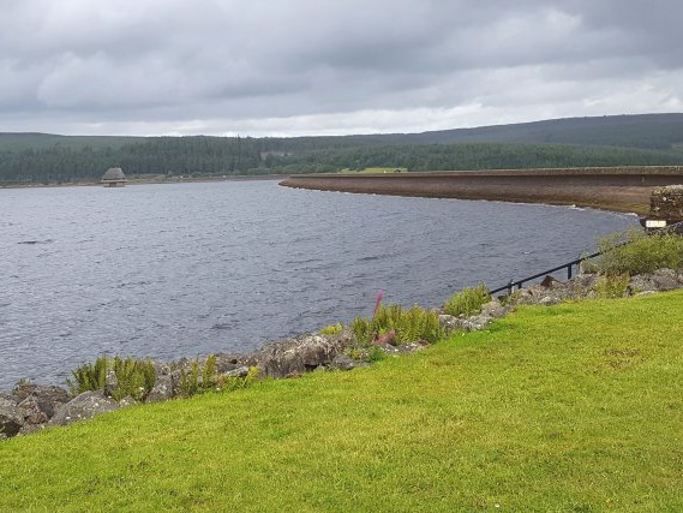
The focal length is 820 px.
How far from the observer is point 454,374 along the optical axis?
12571 mm

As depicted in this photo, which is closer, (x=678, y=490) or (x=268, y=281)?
(x=678, y=490)

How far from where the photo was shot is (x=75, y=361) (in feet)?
82.7

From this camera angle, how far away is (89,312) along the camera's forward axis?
34.5 m

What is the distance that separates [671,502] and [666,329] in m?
7.67

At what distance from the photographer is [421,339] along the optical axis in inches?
611

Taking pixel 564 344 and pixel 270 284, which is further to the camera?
pixel 270 284

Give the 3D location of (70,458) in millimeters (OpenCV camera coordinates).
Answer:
(-3130, 2338, 9246)

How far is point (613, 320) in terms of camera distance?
52.3ft

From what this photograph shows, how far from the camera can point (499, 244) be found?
5451cm

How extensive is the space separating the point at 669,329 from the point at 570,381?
13.1ft

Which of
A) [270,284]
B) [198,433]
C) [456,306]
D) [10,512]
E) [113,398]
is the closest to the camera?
[10,512]

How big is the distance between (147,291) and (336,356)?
28071 millimetres

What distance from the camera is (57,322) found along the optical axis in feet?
106

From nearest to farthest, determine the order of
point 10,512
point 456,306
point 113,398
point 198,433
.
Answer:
point 10,512, point 198,433, point 113,398, point 456,306

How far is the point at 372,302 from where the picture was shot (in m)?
33.6

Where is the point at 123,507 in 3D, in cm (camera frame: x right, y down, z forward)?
(-210, 242, 776)

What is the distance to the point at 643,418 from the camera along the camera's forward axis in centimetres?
1007

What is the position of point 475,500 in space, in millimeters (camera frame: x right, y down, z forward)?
(1237, 2270, 7881)

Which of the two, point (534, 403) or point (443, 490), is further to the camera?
point (534, 403)

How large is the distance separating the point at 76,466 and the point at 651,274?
17.8 meters

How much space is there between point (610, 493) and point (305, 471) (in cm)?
291

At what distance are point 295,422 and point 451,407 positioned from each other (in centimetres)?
200
